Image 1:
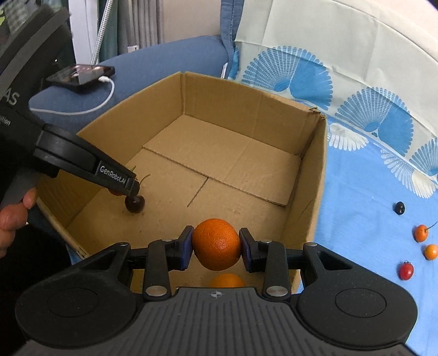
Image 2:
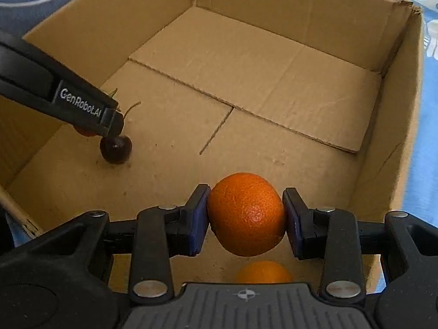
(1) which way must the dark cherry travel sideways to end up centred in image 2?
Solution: right
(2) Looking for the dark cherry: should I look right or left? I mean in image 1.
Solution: left
